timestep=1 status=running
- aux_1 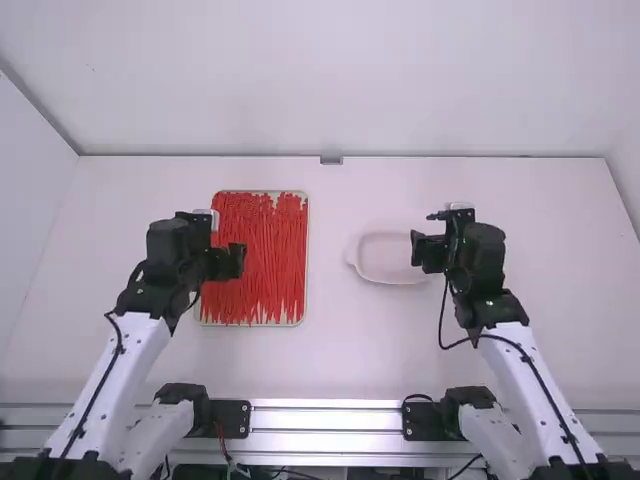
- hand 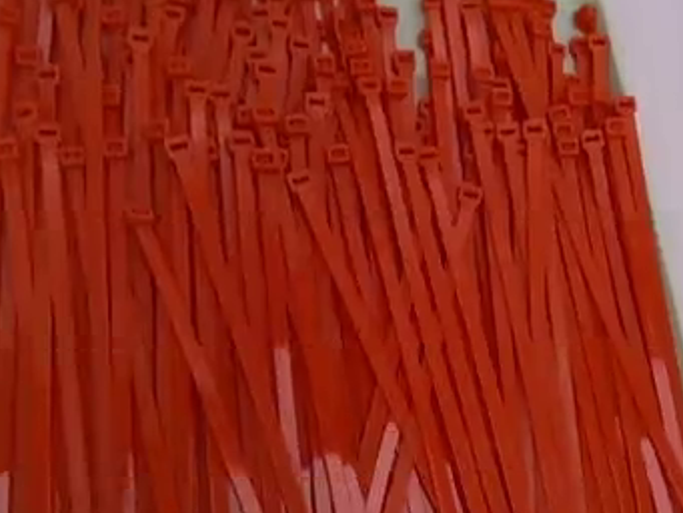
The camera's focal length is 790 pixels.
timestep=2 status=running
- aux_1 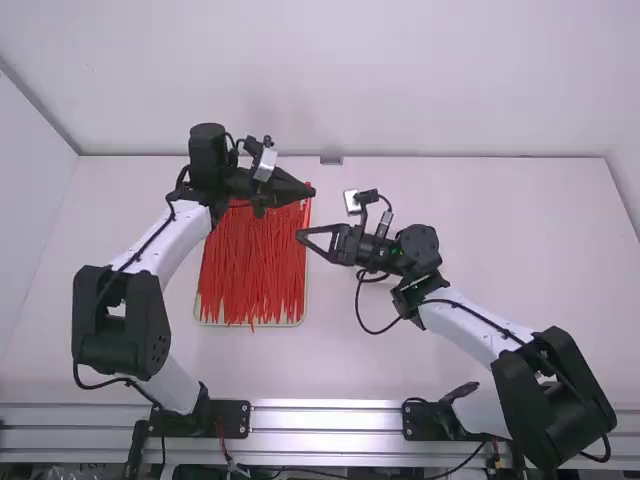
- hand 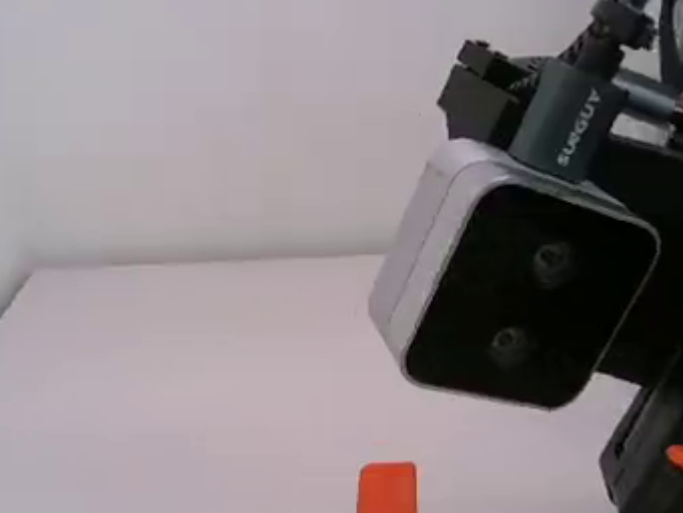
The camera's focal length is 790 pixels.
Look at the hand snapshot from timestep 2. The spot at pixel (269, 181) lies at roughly 95.6 centimeters from the camera.
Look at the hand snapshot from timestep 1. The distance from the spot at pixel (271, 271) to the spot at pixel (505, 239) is 9.1 centimeters.
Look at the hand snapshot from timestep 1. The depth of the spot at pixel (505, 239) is 30.1 centimeters.
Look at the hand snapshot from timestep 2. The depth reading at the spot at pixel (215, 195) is 96.2 centimeters.
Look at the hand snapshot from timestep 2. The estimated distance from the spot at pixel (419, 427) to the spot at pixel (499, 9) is 49.6 centimeters.
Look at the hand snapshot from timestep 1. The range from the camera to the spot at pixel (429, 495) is 26.3 centimeters.
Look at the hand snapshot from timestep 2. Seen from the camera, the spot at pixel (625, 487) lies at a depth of 15.7 centimeters.
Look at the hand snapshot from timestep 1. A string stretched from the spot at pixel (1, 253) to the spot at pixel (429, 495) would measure 17.0 centimeters.
